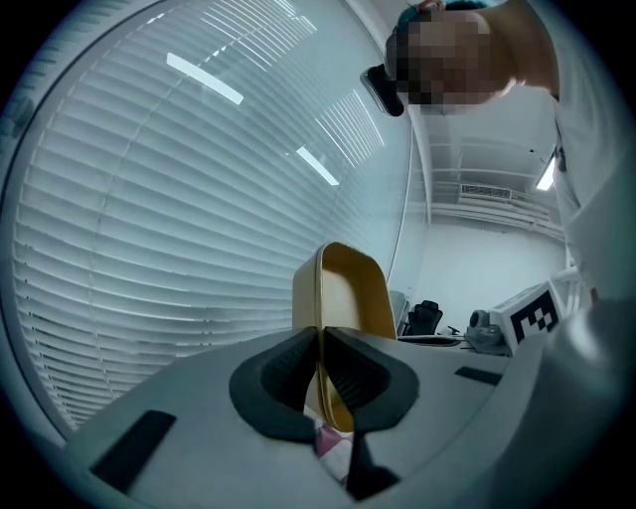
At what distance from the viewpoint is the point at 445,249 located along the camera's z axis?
2227mm

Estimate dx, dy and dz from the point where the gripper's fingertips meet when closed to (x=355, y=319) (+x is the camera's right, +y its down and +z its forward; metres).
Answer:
(0.033, 0.020, 0.048)

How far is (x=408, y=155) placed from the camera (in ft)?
2.505

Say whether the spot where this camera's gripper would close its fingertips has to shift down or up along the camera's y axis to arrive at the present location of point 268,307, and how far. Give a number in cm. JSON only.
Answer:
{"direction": "down", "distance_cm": 5.0}

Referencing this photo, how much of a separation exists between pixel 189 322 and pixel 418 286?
3013 millimetres

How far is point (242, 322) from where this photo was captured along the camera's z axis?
23.5 cm

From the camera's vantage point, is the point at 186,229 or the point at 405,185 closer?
the point at 186,229

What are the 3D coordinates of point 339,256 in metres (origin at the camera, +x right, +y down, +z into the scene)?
(0.022, 0.003, 0.161)

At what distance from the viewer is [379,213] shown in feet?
1.781

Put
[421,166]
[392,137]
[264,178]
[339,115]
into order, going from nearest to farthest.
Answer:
[264,178]
[339,115]
[392,137]
[421,166]

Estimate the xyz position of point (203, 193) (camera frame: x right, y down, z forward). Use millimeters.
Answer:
(-151, -80, 159)

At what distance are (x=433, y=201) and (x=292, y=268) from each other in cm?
313.4

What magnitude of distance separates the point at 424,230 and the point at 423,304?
1.315 meters

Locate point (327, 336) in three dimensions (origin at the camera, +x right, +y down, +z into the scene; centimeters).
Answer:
(0.6, 5.8, 9.7)

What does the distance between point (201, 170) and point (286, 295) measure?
25.9 centimetres

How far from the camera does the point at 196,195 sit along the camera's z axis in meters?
0.153

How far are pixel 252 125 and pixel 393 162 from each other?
64.5cm

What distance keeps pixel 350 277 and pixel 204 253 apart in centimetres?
19.7

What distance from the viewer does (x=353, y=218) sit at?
420mm

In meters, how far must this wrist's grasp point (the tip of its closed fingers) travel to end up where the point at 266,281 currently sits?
0.180

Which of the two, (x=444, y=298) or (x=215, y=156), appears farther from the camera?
(x=444, y=298)

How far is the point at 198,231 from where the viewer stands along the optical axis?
16.5 centimetres

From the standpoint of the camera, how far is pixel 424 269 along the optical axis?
2.377 meters

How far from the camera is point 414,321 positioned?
155.6 centimetres

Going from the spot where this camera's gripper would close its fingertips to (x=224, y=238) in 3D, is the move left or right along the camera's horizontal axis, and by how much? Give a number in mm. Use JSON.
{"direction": "left", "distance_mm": 143}

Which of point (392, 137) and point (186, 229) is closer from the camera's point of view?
point (186, 229)

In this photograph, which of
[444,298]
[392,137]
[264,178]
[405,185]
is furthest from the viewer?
[444,298]
